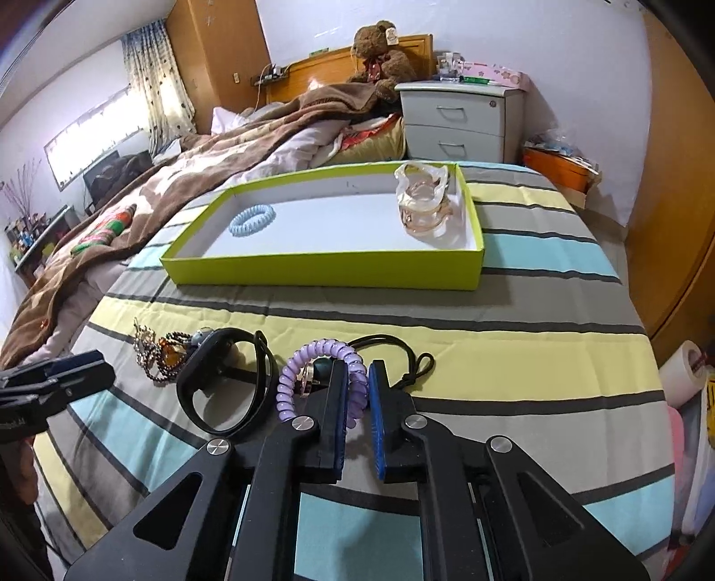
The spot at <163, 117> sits 166cm from the camera.
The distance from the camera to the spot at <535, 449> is 10cm.
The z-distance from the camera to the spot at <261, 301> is 20cm.
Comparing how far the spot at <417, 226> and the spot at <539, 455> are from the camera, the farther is the spot at <417, 226>.
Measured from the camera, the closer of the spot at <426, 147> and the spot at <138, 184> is the spot at <426, 147>.
